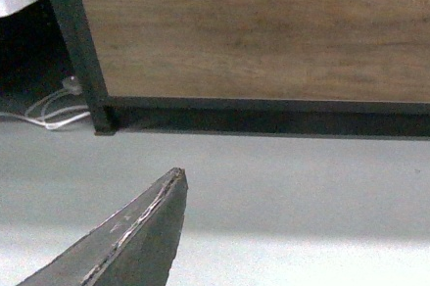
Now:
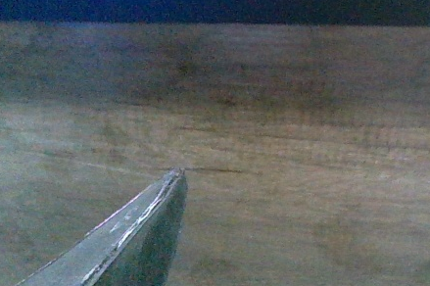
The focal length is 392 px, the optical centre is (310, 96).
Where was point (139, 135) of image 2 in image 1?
moved
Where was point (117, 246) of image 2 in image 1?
on the gripper
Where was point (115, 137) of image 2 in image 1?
moved
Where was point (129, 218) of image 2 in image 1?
on the gripper
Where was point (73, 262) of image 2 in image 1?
on the gripper
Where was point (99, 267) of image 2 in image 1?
on the gripper
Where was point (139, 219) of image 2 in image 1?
on the gripper
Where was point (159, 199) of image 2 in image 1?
on the gripper
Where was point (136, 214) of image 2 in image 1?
on the gripper
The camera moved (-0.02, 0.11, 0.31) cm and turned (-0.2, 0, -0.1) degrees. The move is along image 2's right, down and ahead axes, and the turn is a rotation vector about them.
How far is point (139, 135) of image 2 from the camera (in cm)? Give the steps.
In image 1: it moved, so can't triangulate
Estimated depth ~ 24.1 cm
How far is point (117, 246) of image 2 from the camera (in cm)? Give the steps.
In image 1: it moves with the camera, so can't triangulate
Estimated depth ~ 7.1 cm
